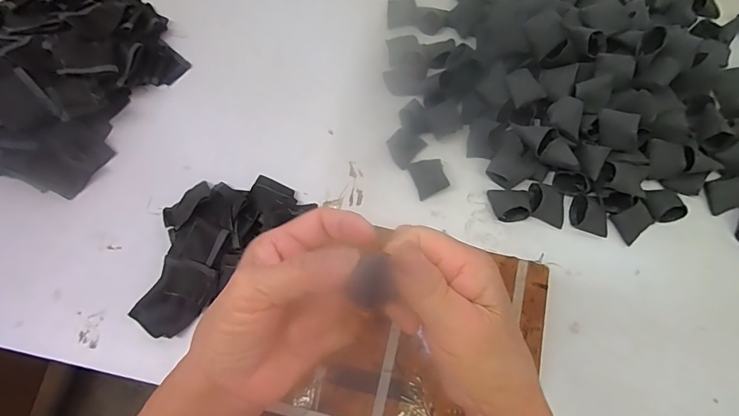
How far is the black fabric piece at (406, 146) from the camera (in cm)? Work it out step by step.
Edge pixels: (418, 135), (393, 161)
Physical size ≈ 3.9 cm
Apparent size = √((418 - 393)² + (161 - 135)²) = 36 px
Focal length ≈ 420 px
Distance = focal length × physical size / apparent size = 420 × 3.9 / 36 = 45.5 cm
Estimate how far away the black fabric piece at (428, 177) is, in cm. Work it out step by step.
Edge pixels: (422, 160), (435, 193)
Physical size ≈ 3.9 cm
Apparent size = √((435 - 422)² + (193 - 160)²) = 35 px
Distance = focal length × physical size / apparent size = 420 × 3.9 / 35 = 46.8 cm
